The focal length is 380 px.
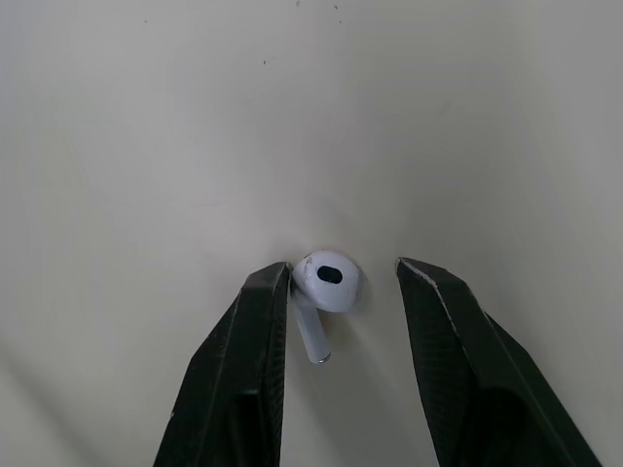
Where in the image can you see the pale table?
(146, 146)

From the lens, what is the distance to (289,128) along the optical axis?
10.4 cm

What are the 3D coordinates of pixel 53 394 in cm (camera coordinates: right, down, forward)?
(-8.3, 5.0, 11.9)

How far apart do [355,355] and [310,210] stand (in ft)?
0.149

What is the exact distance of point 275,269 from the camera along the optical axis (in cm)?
8.8

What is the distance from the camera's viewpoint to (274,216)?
108 mm

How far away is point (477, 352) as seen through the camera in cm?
6.3

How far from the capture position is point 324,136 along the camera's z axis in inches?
4.10

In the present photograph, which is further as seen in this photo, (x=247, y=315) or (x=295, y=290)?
(x=295, y=290)

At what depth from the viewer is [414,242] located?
10.8 cm

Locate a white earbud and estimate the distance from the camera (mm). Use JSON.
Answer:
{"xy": [327, 283], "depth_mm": 104}

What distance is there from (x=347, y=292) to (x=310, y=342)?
0.018 meters

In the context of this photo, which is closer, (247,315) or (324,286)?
(247,315)

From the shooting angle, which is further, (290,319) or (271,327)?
(290,319)

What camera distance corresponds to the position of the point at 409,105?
10.2 centimetres

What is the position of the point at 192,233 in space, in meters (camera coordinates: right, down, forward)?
(-0.035, 0.000, 0.111)

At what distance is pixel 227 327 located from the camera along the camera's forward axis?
7.2 centimetres

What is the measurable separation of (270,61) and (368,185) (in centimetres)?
4.2

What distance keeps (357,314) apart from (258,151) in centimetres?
5.5
